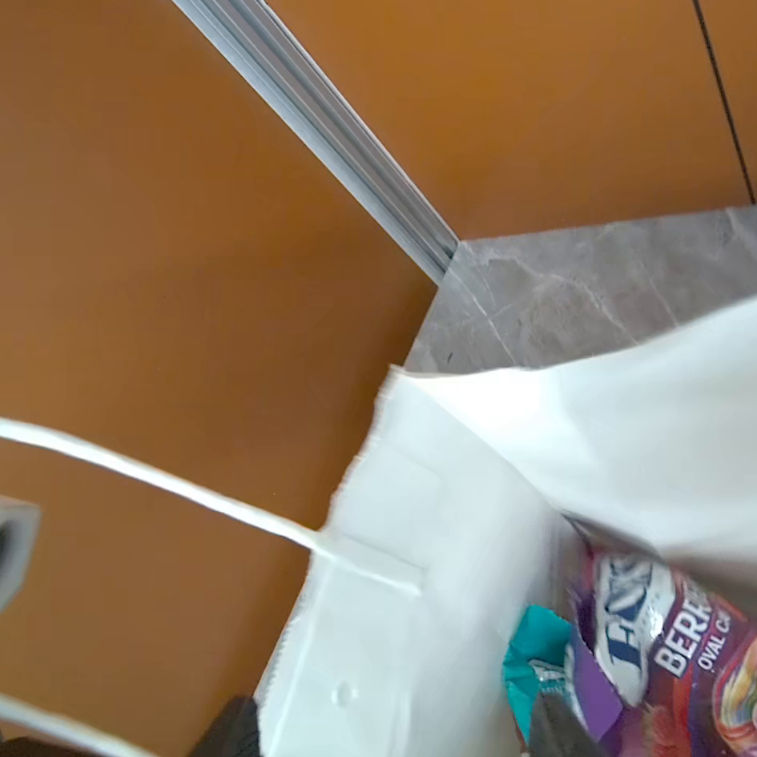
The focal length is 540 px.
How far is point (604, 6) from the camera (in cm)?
35.7
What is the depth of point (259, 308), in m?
0.555
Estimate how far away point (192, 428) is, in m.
0.528
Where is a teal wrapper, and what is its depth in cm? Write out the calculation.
Pixel: (535, 639)
Edge pixels: (503, 671), (564, 678)
Size in the image = √((564 − 503)² + (678 − 671)²) = 61 px
True size ≈ 2.7 cm
Depth = focal length × true size ÷ size in the image = 540 × 2.7 ÷ 61 = 23.9 cm
